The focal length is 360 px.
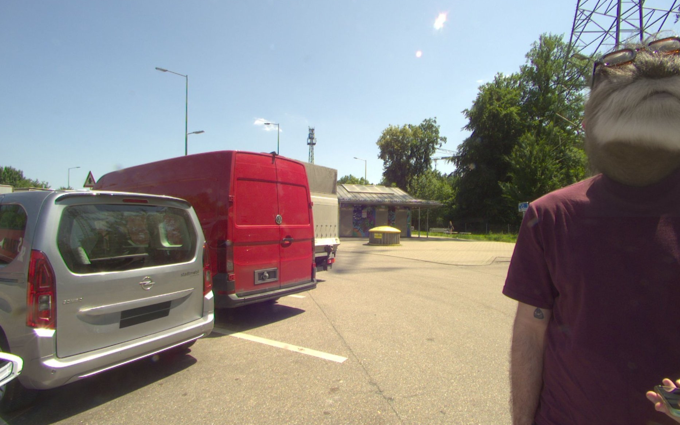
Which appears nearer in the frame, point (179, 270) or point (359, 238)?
point (179, 270)

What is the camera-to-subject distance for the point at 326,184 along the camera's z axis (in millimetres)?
9162

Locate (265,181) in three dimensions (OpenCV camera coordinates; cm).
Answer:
(-112, -44, 538)

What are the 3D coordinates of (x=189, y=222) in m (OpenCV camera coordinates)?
(-1.64, 0.11, 3.86)

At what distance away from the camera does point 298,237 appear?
5.86 meters

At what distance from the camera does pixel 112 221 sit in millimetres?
3168

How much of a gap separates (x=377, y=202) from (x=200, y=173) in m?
23.1

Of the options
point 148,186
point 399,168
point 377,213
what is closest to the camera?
point 148,186

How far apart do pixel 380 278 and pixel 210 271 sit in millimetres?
6524

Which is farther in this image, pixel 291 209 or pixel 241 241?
pixel 291 209

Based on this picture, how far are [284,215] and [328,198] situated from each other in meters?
3.70

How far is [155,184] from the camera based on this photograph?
6081mm

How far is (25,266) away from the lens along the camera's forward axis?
2.65 meters

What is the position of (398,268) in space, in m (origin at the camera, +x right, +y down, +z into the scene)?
(1.97, 1.82, 12.06)

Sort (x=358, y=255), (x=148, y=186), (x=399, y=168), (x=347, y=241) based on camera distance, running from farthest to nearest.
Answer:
(x=399, y=168)
(x=347, y=241)
(x=358, y=255)
(x=148, y=186)

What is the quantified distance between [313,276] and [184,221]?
2.82 meters

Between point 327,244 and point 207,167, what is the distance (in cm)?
438

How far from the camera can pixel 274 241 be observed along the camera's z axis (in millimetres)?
5399

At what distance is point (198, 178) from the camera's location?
17.5ft

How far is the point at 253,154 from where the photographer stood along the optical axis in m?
5.27

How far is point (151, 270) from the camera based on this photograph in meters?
3.30

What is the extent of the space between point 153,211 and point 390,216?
1076 inches

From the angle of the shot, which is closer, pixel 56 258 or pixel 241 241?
pixel 56 258
